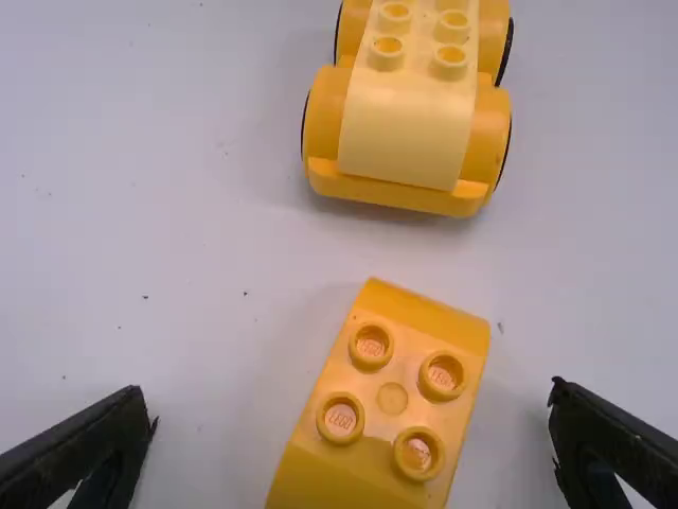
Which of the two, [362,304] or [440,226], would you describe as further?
[440,226]

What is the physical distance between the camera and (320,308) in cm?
11.7

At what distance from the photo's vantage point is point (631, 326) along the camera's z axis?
116mm

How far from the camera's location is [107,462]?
0.08 m

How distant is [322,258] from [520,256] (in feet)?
0.20

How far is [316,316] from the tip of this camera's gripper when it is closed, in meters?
0.03

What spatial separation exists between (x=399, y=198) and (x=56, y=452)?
0.308 feet

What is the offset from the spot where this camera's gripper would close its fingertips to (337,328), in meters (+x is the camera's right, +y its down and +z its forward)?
(-0.003, -0.015, 0.019)

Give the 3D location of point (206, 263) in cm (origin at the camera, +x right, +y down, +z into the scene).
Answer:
(-4.2, 0.1, 12.3)

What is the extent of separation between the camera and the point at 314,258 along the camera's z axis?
0.12 meters

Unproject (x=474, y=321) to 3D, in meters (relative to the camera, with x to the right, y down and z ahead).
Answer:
(0.029, 0.015, 0.095)

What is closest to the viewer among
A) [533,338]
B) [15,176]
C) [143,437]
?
[143,437]

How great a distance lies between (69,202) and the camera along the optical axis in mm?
134

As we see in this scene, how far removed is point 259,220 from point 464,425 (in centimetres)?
8.4

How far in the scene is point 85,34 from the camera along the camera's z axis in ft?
0.58

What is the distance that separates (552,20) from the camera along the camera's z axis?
0.19 metres

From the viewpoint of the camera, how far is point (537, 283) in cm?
12.1

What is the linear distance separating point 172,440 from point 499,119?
4.55 inches

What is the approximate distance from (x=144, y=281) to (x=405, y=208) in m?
0.08

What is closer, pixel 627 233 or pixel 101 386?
pixel 101 386

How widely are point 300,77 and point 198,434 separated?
0.438 feet

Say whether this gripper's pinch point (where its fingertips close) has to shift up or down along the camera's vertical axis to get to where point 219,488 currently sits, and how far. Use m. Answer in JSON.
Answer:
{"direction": "down", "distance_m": 0.018}

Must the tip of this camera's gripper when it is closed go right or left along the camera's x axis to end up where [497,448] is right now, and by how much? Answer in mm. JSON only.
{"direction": "right", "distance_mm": 36}

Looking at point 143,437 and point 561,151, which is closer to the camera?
point 143,437

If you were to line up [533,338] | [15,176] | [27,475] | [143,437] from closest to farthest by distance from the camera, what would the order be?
[27,475] → [143,437] → [533,338] → [15,176]

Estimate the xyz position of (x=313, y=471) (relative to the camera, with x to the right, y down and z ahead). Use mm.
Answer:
(-7, 41, 79)

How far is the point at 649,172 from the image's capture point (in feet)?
0.47
